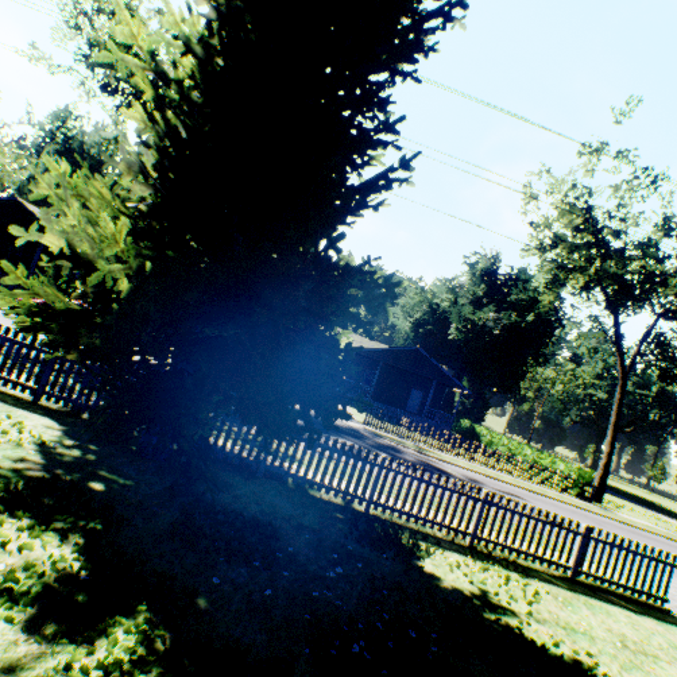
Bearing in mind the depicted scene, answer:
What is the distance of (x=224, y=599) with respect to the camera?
4874 millimetres

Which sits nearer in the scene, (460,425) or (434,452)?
(434,452)

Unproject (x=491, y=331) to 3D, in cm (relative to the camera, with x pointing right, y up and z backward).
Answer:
(1746, 83, -4843)

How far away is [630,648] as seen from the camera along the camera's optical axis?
7.19 metres

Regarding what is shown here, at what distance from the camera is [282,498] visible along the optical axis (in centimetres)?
870

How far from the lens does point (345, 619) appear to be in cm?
526

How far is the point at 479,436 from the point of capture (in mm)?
41776

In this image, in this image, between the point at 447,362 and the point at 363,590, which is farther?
the point at 447,362

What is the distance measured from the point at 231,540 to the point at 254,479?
10.3 ft

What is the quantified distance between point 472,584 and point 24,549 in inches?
265

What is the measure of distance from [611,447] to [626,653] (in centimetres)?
2515

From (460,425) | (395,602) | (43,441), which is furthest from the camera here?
(460,425)

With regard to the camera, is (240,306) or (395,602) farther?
(240,306)

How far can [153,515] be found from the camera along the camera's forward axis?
622 centimetres

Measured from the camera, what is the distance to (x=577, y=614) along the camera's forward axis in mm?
7890

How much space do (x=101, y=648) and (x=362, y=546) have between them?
4721 mm

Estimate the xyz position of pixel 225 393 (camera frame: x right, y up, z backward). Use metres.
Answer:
(-2.15, -1.05, -8.38)

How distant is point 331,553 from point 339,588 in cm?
101

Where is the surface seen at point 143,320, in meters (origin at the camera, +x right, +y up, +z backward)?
(-3.33, 0.31, -7.53)

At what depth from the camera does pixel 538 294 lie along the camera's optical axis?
158ft

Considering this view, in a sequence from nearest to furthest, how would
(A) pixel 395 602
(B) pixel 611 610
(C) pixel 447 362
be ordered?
1. (A) pixel 395 602
2. (B) pixel 611 610
3. (C) pixel 447 362

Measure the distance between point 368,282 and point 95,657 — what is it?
23.7 ft

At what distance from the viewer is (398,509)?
31.9 feet
